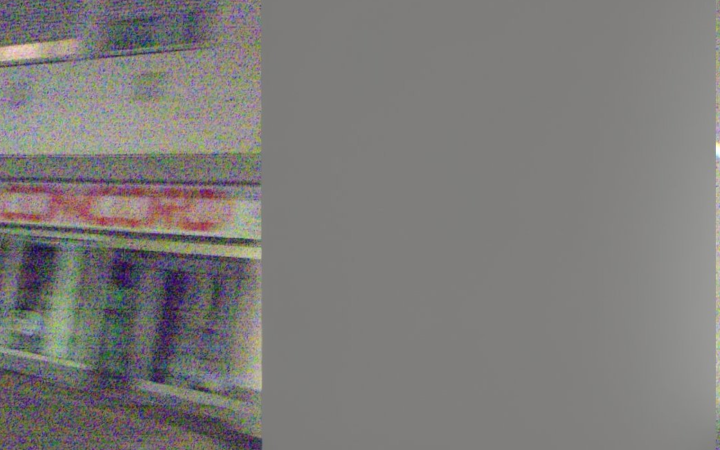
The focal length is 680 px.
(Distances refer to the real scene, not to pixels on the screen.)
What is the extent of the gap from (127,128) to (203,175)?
1.17m

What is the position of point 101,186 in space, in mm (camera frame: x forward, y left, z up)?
(10989, 4194, 588)

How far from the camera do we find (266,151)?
8.08 metres

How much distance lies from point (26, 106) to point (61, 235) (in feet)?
7.25

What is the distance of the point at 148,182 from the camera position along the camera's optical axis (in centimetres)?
1064

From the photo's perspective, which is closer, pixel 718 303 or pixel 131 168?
pixel 718 303

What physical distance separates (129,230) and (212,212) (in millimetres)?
1578

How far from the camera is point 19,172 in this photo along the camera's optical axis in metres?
11.2

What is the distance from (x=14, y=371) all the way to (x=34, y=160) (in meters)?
3.66

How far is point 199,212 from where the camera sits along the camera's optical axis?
10085 millimetres

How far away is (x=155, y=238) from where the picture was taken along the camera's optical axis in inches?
416

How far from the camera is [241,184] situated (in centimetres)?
997

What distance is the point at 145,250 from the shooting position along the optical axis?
10577 mm

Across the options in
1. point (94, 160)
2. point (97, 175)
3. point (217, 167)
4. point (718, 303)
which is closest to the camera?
point (718, 303)

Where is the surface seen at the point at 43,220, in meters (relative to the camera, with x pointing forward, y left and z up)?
(11.42, 5.39, 0.07)

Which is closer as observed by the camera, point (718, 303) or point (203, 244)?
point (718, 303)

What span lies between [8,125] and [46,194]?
1.55 m

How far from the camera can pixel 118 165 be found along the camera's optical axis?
9.76 m

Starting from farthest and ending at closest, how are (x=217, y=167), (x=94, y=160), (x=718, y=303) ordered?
(x=94, y=160) > (x=217, y=167) > (x=718, y=303)

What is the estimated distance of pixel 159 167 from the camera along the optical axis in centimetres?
954

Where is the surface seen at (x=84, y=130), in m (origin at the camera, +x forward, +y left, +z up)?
(9.62, 3.89, 1.26)

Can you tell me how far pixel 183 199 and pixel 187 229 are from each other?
467 millimetres

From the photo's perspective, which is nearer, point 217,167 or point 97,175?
point 217,167
